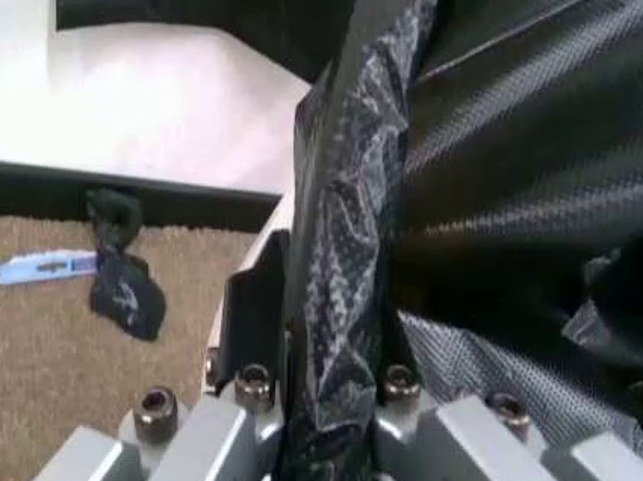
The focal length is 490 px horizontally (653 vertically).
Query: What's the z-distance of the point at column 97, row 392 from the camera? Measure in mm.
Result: 439
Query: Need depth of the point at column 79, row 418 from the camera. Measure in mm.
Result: 417
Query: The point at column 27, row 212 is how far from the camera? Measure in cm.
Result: 47.9
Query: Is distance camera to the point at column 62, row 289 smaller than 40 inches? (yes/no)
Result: yes
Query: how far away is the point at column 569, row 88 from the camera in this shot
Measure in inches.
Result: 5.3
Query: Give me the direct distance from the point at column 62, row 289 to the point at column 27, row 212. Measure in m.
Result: 0.075
